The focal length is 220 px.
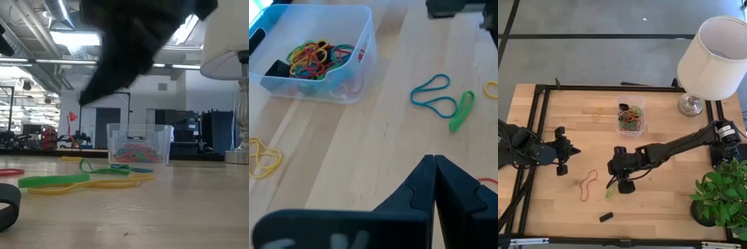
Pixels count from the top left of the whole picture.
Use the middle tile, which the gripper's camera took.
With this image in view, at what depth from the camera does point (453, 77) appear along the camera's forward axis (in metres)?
0.343

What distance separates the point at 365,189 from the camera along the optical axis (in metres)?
0.281

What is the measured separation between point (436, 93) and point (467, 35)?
0.146 meters

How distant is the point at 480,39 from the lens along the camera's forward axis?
37.5 centimetres

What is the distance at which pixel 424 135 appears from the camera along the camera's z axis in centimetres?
30.1

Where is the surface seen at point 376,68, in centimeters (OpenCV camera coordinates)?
(0.5, -9.6, 39.1)

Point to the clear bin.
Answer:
(301, 56)

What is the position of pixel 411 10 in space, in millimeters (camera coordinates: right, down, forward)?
(79, -236, 459)

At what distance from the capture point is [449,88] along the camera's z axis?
1.097 ft

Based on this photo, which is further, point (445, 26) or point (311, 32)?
point (311, 32)

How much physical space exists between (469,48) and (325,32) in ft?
0.869

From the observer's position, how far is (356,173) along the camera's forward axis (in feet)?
0.971

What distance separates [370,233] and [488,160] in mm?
270

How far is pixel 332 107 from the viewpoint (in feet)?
1.198

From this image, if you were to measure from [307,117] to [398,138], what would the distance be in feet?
0.489

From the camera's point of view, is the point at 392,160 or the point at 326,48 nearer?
the point at 392,160

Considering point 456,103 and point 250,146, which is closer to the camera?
point 456,103

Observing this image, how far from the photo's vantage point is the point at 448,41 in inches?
15.30
